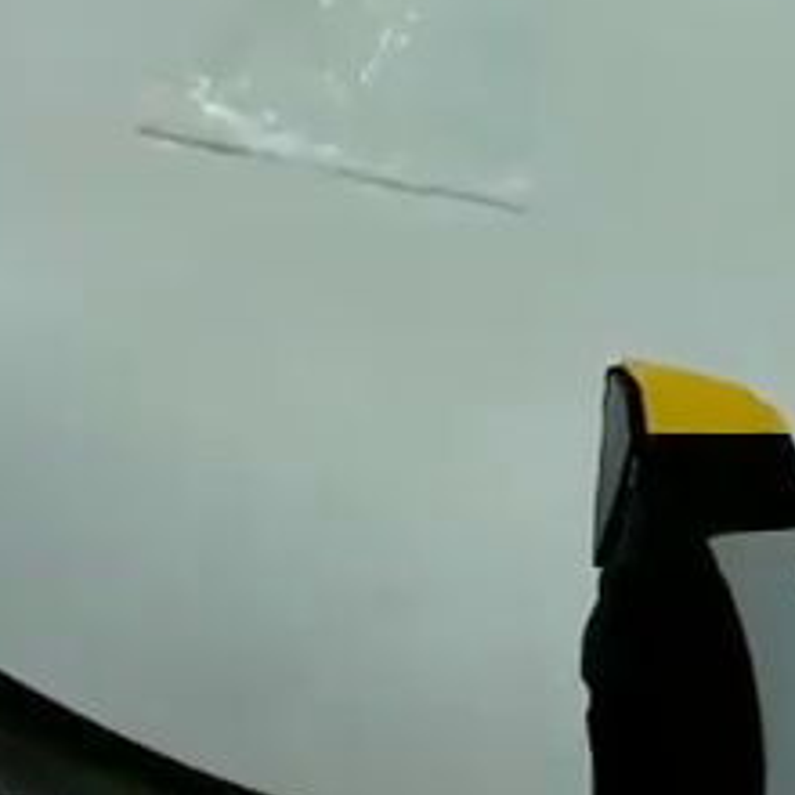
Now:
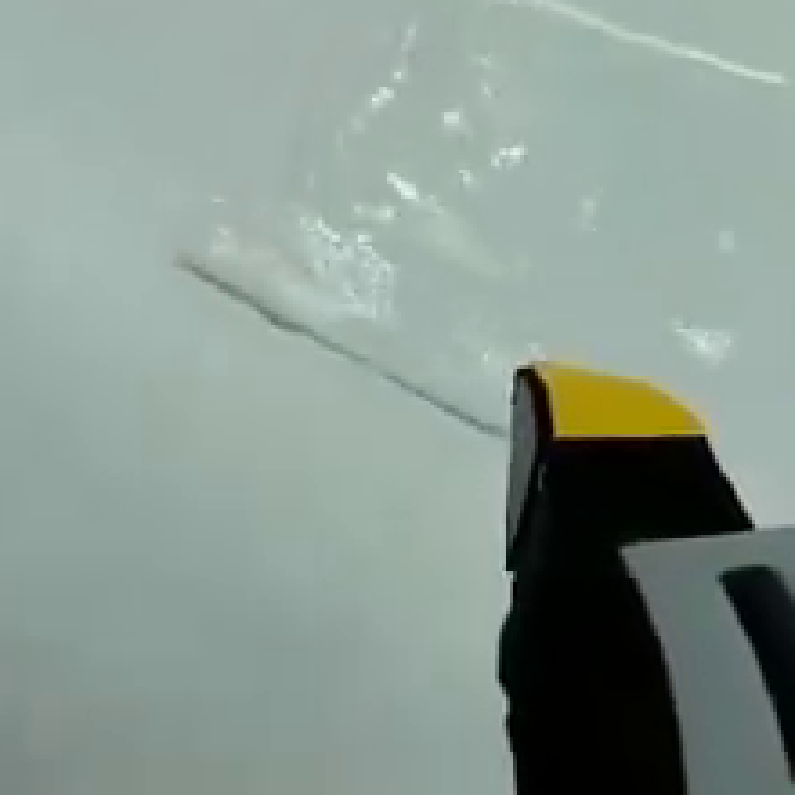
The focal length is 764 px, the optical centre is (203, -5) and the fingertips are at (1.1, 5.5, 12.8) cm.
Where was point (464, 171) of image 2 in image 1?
[339, 97]
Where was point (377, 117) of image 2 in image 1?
[254, 67]
